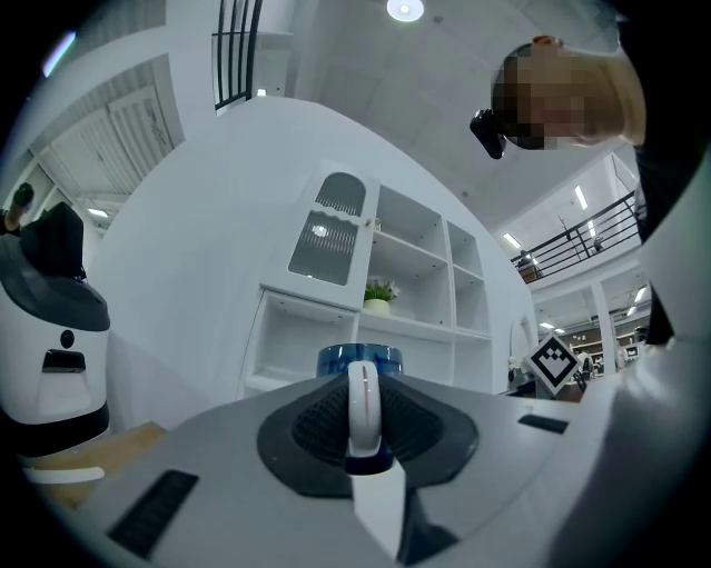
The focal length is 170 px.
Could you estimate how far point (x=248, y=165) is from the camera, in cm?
Around 84.7 cm.
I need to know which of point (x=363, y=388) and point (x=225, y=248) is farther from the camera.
I think point (x=225, y=248).
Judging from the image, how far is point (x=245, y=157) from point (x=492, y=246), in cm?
About 241.3 cm, straight-line.
